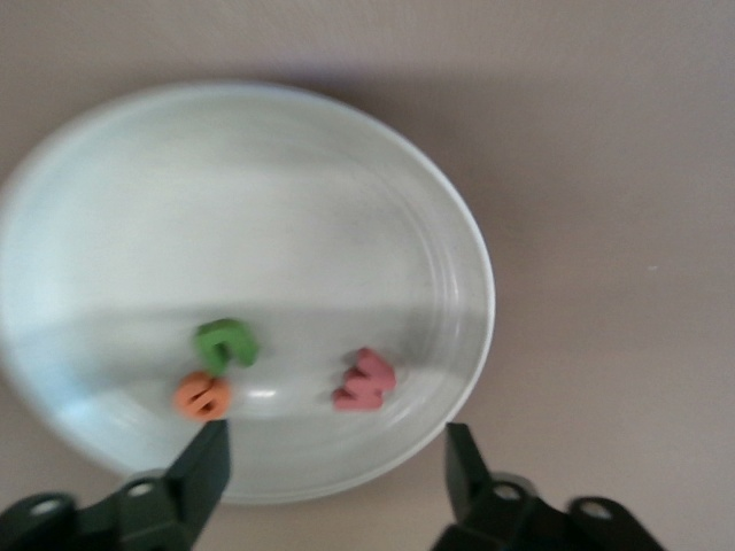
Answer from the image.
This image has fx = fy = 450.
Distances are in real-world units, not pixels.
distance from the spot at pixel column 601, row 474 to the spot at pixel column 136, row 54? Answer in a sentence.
Between the spot at pixel column 601, row 474 and the spot at pixel column 136, row 54, the distance is 0.340 metres.
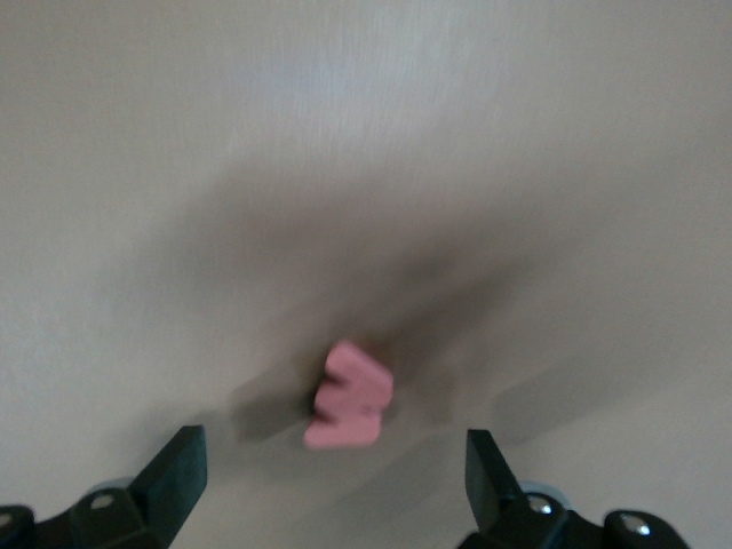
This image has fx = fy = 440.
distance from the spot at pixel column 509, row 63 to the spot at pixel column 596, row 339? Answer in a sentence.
Between the spot at pixel column 509, row 63 and the spot at pixel column 596, row 339, the distance is 0.093 metres.
